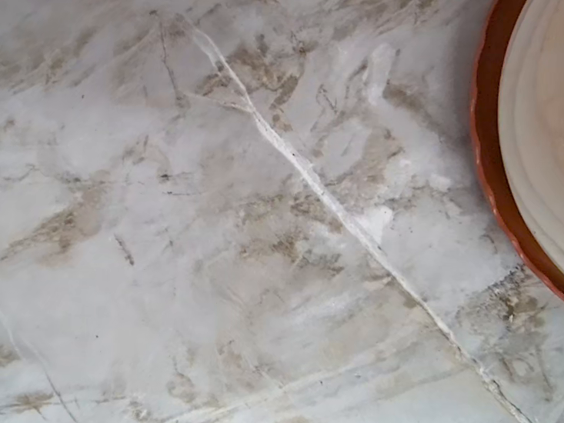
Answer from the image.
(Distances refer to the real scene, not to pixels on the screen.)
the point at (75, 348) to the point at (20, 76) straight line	14 cm
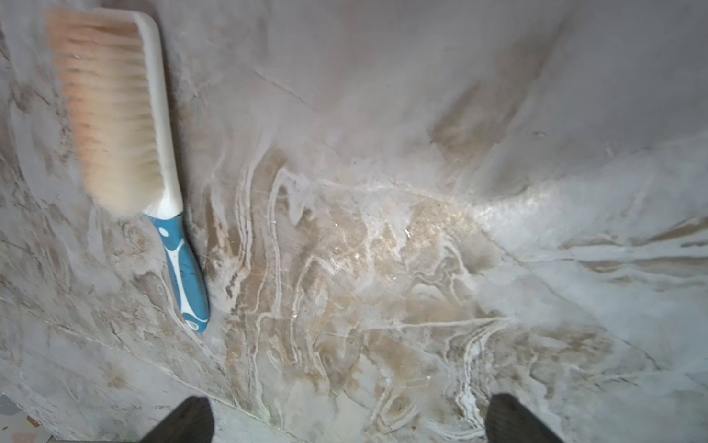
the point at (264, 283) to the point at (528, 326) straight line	15 cm
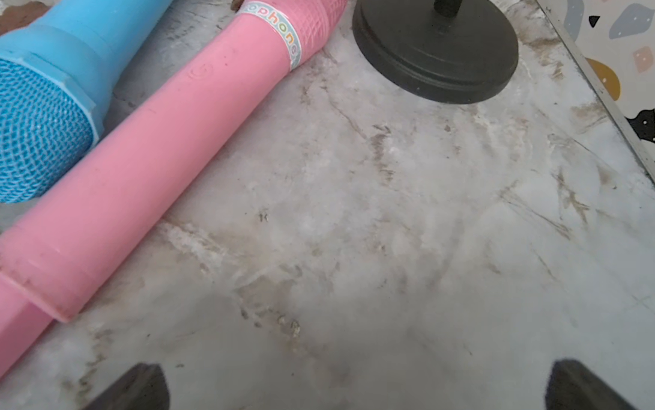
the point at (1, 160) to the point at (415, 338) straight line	16 cm
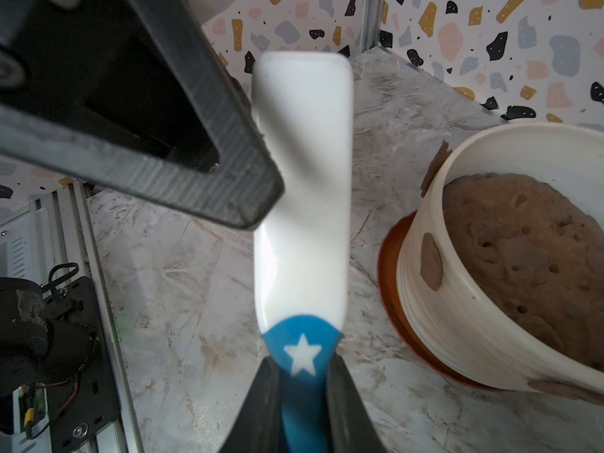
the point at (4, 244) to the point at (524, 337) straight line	70 cm
